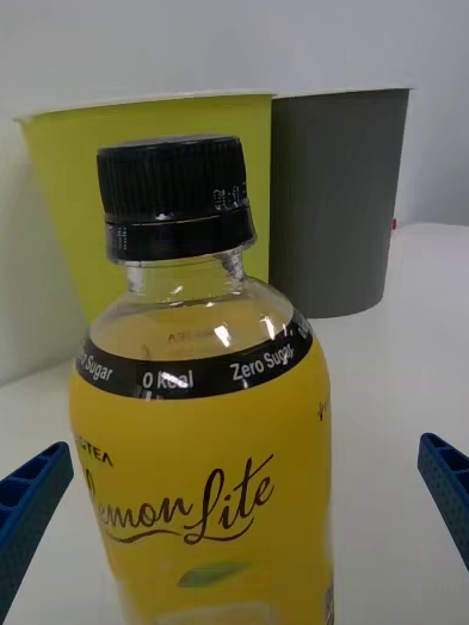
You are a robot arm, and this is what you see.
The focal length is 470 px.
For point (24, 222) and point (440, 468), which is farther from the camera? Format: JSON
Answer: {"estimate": "point (24, 222)"}
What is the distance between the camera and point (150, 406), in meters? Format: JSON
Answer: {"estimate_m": 0.088}
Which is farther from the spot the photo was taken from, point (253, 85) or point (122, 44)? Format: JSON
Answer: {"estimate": "point (253, 85)"}
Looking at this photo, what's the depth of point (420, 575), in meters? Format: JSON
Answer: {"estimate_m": 0.220}
